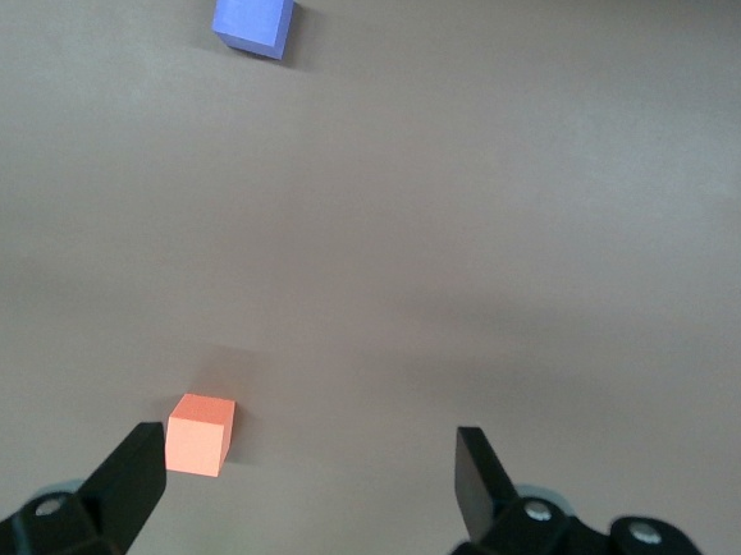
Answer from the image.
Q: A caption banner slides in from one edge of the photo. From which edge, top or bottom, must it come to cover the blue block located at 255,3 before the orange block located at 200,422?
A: top
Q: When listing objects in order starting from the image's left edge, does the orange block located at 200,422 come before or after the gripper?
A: before
